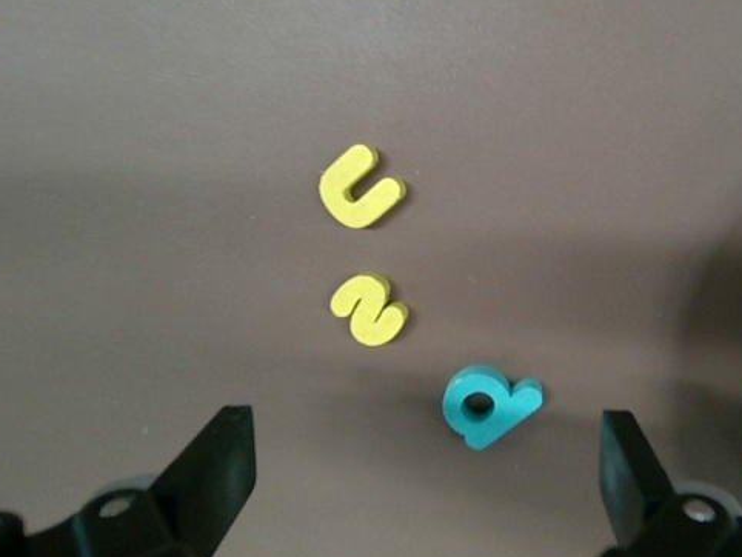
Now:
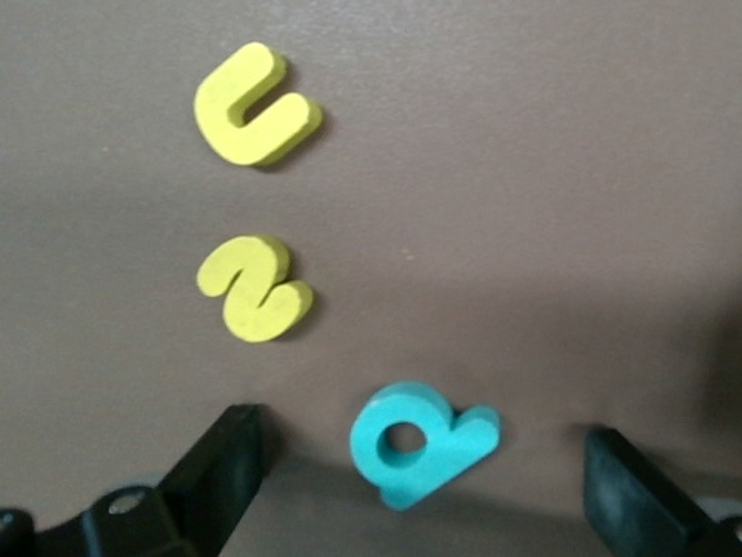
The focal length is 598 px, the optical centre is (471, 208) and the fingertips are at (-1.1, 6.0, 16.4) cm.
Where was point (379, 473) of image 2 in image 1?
[463, 427]
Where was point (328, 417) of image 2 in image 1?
[426, 391]
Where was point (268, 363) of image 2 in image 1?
[384, 359]
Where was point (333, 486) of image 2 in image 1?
[431, 437]
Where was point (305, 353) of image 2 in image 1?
[407, 350]
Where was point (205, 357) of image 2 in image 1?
[339, 358]
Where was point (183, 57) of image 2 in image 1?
[305, 153]
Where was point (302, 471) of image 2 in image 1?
[410, 429]
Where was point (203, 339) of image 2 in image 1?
[337, 346]
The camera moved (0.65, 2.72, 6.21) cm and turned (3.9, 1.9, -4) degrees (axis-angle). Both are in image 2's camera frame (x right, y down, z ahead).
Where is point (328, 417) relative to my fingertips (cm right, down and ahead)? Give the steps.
Same point in image 1: (426, 391)
Lens distortion: small
With the camera's turn undone = (426, 391) rotated by (-3.9, -1.9, 4) degrees = (390, 433)
Parallax in x = 390 - 328 = 62 px
Pixels from centre = 390 - 471 = -81 px
Depth = (focal length × move right - pixels from centre × move ahead) / parallax = (598 × 0.65 - (-81) × 6.21) / 62 = (388.7 - (-503.01)) / 62 = 891.71 / 62 = 14.4 cm
Right of the camera = (x - centre x) × depth / focal length = (328 - 471) × 14.4 / 598 = -3.4 cm
Down from the camera = (y - centre y) × depth / focal length = (417 - 208) × 14.4 / 598 = 5.0 cm
From the fingertips = (right, down, depth) - fingertips = (-3.4, 5.0, 14.4) - (-1.1, 6.0, 16.4) = (-2.3, -1.0, -2.0) cm
Would closing now pinch that exact spot? maybe
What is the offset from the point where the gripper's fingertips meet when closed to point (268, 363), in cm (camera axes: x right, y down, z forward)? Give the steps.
Same point in image 1: (384, 359)
Lens distortion: small
With the camera's turn undone = (384, 359) rotated by (-3.9, -1.9, 4) degrees = (350, 397)
Parallax in x = 350 - 268 = 82 px
Pixels from centre = 350 - 471 = -121 px
Depth = (focal length × move right - pixels from centre × move ahead) / parallax = (598 × 0.65 - (-121) × 6.21) / 82 = (388.7 - (-751.41)) / 82 = 1140.11 / 82 = 13.9 cm
Right of the camera = (x - centre x) × depth / focal length = (268 - 471) × 13.9 / 598 = -4.7 cm
Down from the camera = (y - centre y) × depth / focal length = (363 - 208) × 13.9 / 598 = 3.6 cm
From the fingertips = (right, down, depth) - fingertips = (-4.7, 3.6, 13.9) - (-1.1, 6.0, 16.4) = (-3.6, -2.4, -2.5) cm
Would closing now pinch that exact spot? no
